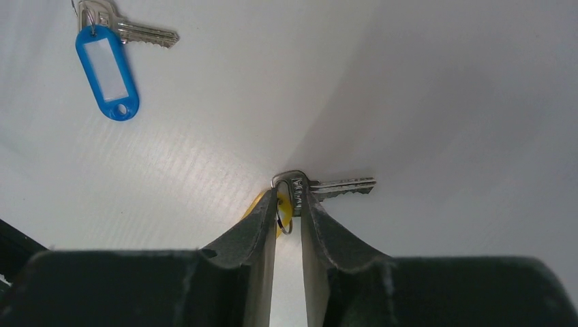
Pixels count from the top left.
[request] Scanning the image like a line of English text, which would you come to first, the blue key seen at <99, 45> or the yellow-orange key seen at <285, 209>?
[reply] The blue key.
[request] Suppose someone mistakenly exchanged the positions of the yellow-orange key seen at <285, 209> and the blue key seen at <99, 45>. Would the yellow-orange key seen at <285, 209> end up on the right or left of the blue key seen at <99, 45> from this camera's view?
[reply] Left.
